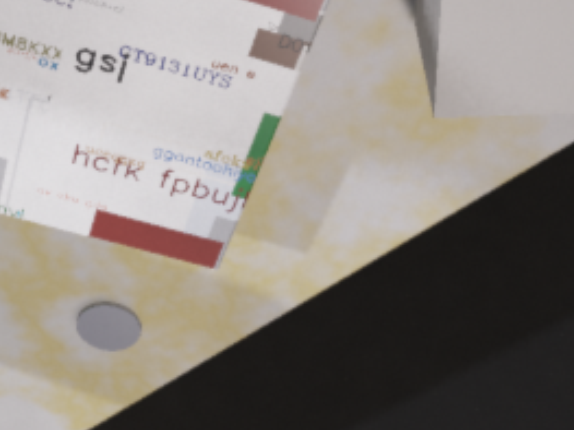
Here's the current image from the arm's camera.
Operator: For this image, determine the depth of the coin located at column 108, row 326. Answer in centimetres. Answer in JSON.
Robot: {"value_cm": 32.7}
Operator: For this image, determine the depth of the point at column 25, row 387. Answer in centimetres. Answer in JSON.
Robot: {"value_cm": 34.9}
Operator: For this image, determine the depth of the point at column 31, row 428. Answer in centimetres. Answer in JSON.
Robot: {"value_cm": 36.4}
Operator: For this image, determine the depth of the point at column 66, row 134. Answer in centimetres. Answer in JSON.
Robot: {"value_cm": 25.6}
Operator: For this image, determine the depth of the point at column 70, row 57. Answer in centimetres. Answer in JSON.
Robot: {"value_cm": 24.1}
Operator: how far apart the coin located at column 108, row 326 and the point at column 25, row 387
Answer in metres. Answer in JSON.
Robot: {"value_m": 0.047}
